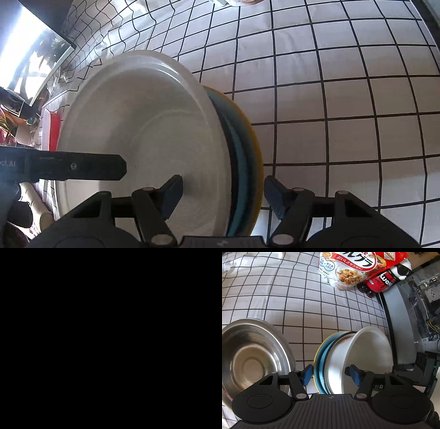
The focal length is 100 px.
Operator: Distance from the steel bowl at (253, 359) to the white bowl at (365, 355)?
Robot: 22.7 centimetres
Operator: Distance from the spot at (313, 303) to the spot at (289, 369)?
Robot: 18.4 centimetres
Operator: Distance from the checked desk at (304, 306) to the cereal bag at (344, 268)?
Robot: 16.3 centimetres
